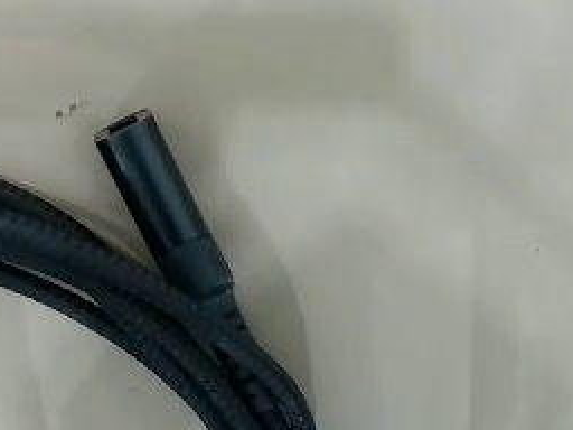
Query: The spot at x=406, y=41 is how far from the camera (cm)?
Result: 13.7 cm
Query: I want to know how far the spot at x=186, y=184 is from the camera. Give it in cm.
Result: 14.0 cm
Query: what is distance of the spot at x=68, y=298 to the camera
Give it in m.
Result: 0.137 m
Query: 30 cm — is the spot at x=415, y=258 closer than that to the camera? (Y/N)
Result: Y
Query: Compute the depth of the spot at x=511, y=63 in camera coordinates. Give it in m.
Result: 0.140 m
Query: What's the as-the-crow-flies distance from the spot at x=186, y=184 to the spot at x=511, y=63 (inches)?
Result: 2.4 in
